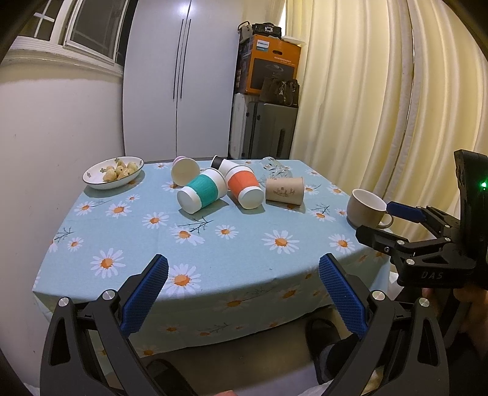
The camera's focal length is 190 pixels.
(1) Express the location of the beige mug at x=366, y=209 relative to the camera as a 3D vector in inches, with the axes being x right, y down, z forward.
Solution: (10.4, 0.5, 13.7)
